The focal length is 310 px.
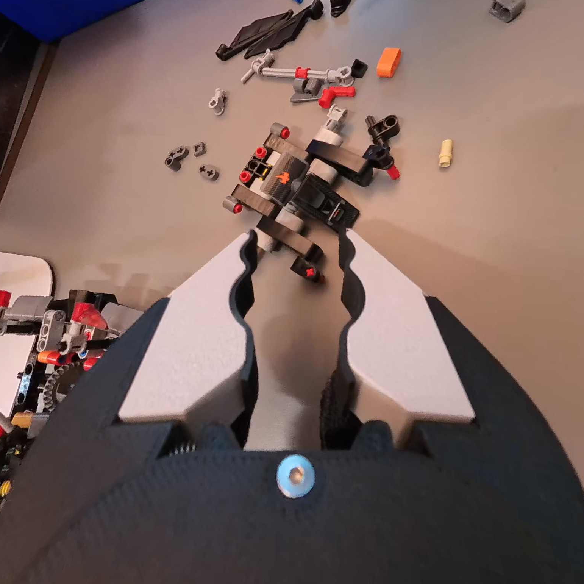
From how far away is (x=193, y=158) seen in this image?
0.672ft

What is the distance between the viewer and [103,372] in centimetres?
7.4

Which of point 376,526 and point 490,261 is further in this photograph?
point 490,261

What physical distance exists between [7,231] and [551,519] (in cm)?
38.5

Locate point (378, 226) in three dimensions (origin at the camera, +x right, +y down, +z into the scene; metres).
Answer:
(0.044, -0.034, 0.150)

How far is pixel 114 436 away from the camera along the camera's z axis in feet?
0.203

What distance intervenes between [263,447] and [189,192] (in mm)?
160

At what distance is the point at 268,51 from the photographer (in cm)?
18.5

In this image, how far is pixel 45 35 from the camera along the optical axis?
30.0 cm

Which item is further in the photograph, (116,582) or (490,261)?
(490,261)

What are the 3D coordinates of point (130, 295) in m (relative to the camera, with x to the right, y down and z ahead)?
(-0.107, 0.000, 0.206)

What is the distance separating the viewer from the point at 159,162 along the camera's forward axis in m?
0.217

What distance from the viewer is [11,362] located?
0.236 m

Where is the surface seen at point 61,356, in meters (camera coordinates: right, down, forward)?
(-0.135, 0.036, 0.186)

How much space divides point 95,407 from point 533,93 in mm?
201

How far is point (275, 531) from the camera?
4.7cm

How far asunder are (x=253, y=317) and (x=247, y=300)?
0.061 meters

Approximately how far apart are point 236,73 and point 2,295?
19.8 cm

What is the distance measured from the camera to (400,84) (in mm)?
155
